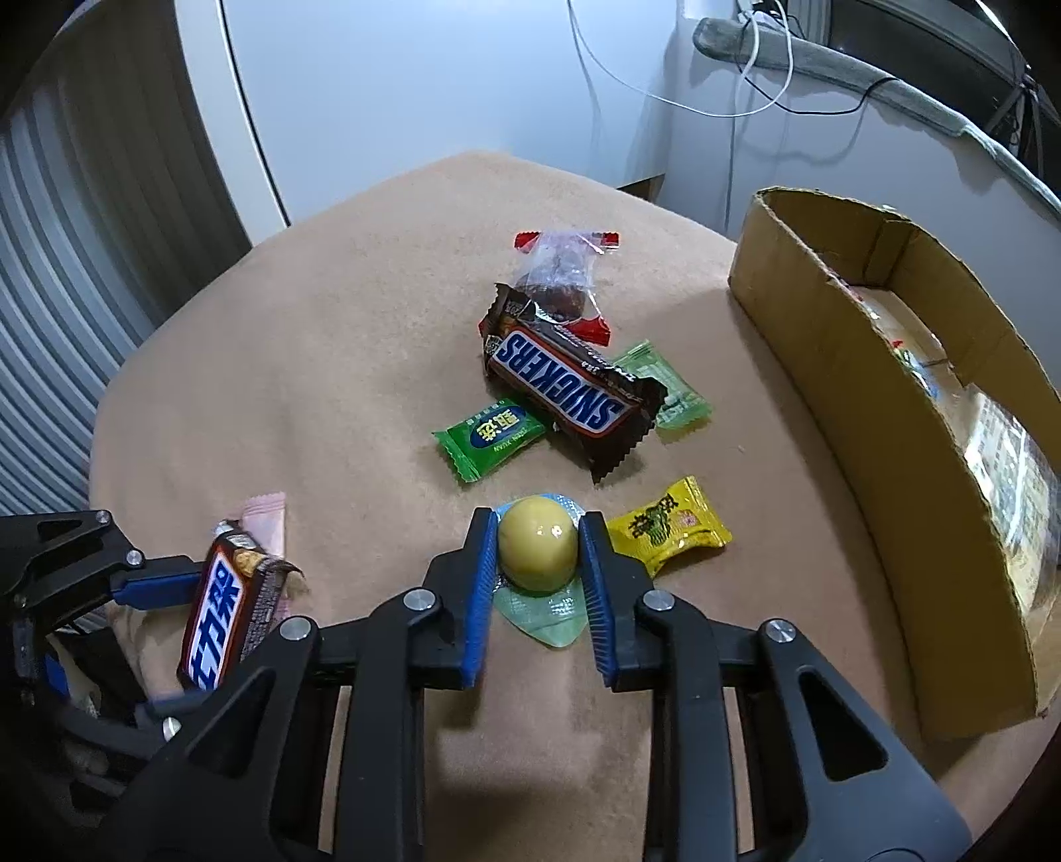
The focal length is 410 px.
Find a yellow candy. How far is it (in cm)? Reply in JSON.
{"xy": [536, 531], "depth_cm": 11.5}
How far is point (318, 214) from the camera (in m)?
0.310
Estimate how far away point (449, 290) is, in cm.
21.3
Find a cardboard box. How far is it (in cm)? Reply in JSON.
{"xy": [834, 363], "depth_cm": 12.5}
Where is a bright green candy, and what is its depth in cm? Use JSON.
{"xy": [491, 435], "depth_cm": 15.1}
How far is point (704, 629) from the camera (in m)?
0.067
